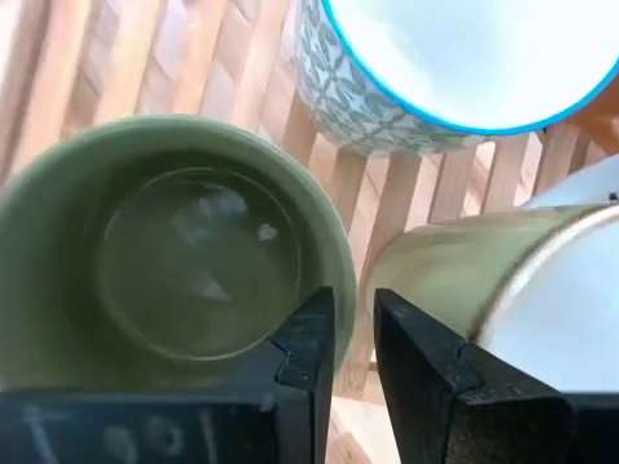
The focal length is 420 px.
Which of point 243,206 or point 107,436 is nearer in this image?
point 107,436

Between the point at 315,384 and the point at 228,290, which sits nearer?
the point at 315,384

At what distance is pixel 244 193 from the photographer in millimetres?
152

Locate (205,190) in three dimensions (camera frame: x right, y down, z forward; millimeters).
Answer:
(-37, -15, 152)

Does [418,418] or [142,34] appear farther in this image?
[142,34]

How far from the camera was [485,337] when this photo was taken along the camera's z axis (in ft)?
0.337

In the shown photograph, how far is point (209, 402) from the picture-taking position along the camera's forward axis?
0.111 ft

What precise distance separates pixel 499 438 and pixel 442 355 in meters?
0.022

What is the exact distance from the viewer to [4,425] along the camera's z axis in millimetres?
34

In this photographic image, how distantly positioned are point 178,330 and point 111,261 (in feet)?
0.112

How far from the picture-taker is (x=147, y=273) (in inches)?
5.95

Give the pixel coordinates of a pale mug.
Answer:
(543,297)

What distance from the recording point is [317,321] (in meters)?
0.082

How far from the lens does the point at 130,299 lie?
0.150 meters

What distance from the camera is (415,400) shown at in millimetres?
71

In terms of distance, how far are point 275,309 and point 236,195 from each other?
45 mm

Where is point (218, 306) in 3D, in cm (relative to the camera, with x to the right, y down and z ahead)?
(-3.4, 2.7, 15.5)

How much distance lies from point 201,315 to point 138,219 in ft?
0.135
